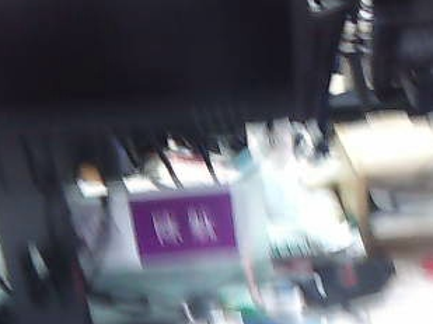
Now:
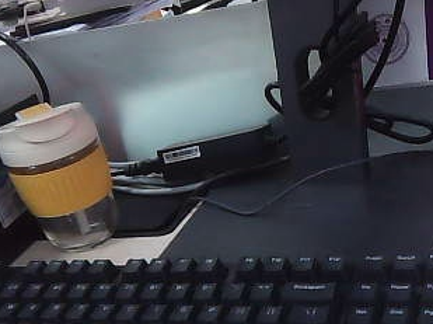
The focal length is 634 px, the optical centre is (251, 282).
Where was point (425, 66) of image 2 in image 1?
[138, 260]
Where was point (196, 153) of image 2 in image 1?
out of view
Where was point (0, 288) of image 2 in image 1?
out of view
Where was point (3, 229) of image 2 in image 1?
out of view
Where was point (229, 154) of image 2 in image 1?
out of view
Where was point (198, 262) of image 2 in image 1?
out of view
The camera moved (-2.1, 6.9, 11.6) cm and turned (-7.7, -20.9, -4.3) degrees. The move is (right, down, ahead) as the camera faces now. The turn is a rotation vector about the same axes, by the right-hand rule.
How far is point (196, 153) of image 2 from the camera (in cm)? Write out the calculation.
Same point in image 1: out of view, so can't triangulate
Depth by eye ≈ 63.3 cm
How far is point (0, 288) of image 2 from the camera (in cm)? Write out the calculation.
Same point in image 1: out of view, so can't triangulate
Depth by eye ≈ 46.3 cm
